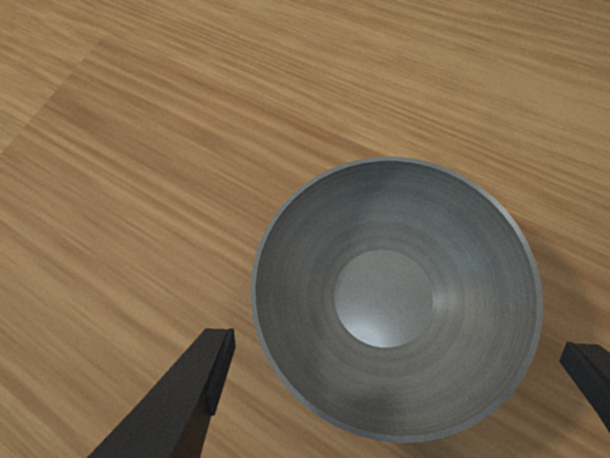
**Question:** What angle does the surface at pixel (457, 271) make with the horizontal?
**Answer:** 36°

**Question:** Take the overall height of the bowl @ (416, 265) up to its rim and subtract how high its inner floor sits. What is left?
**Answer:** 3.9 centimetres

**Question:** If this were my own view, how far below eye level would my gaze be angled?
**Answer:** 70°

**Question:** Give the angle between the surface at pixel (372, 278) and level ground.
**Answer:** 0°

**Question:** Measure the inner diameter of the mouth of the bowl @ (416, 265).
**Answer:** 11.6 centimetres

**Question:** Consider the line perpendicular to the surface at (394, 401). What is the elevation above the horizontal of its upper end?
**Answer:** 43°

